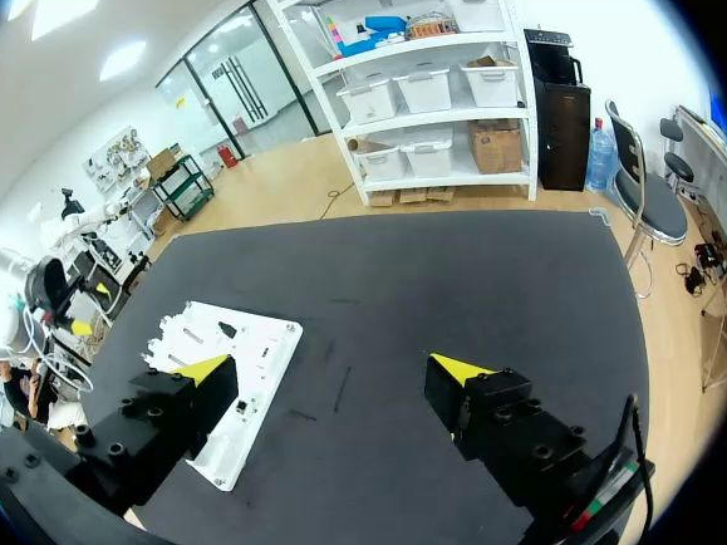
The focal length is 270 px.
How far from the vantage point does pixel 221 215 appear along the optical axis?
2.394 metres

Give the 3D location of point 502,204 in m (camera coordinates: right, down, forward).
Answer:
(0.810, -0.386, 1.349)

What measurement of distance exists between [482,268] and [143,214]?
13.497 feet

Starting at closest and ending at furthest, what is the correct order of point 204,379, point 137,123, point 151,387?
point 151,387, point 204,379, point 137,123

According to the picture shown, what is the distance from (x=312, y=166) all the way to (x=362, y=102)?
1.316 metres

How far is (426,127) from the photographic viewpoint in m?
1.392

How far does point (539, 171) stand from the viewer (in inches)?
48.67

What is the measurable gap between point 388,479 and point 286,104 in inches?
144.16

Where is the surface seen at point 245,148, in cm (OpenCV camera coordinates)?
(-170.9, -183.1, 333.4)

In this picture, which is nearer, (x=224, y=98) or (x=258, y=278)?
(x=258, y=278)

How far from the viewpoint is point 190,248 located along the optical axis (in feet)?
2.158

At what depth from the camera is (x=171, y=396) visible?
0.057m

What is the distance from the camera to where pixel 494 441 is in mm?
55

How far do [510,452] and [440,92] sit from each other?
140.6 centimetres

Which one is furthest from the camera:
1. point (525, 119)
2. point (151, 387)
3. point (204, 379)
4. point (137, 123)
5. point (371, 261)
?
point (137, 123)

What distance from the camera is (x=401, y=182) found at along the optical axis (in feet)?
4.992

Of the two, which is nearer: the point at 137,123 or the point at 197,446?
the point at 197,446

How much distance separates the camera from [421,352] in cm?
28.1

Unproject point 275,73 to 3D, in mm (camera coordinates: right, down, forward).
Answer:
(-1029, -2465, 2468)

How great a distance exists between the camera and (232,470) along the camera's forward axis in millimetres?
221

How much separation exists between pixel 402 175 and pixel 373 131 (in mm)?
337

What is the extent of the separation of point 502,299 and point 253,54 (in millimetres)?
3656

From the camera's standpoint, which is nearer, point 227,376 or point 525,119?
point 227,376
